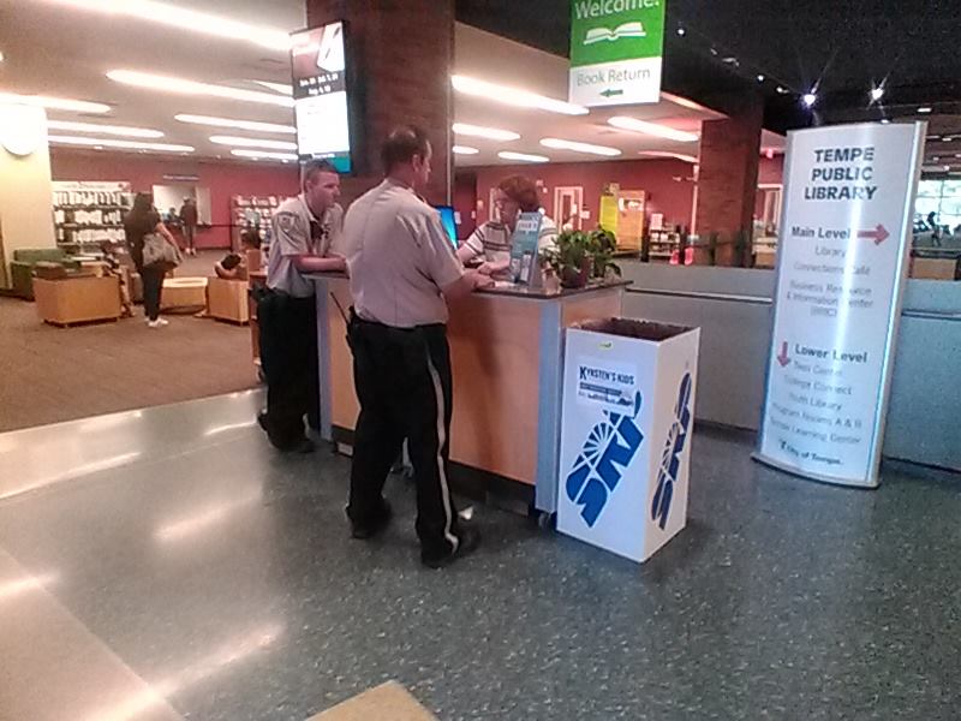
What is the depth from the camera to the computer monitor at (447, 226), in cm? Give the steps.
Edges: (440, 205), (457, 246)
True size parallel to the image plane ≈ 24.7 cm
Size in the image = √((457 − 440)² + (246 − 205)²) = 44 px
Focal length ≈ 700 px
Distance = focal length × true size / size in the image = 700 × 24.7 / 44 = 393.0 cm
